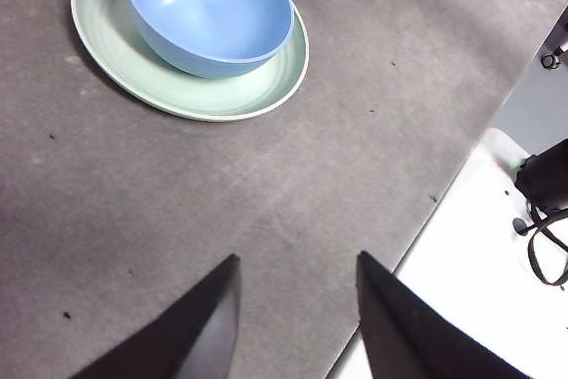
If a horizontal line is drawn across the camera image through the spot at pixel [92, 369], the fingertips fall above it.
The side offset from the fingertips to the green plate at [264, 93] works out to 0.03 metres left.
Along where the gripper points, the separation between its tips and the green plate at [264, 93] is 0.30 metres.
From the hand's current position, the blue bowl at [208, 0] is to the left.
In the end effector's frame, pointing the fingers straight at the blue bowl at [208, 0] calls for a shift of 0.09 metres left and 0.06 metres up.
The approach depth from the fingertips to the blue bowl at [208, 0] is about 0.34 metres.
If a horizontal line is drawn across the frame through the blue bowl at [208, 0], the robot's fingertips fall below it.
